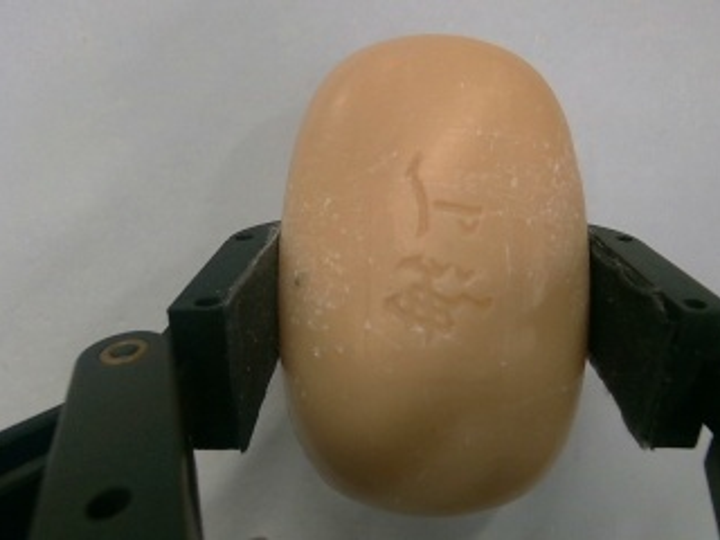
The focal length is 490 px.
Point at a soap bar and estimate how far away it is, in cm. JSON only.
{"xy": [433, 246], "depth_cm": 7.8}
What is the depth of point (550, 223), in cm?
8.3
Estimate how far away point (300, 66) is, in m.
0.133
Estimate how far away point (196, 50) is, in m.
0.133
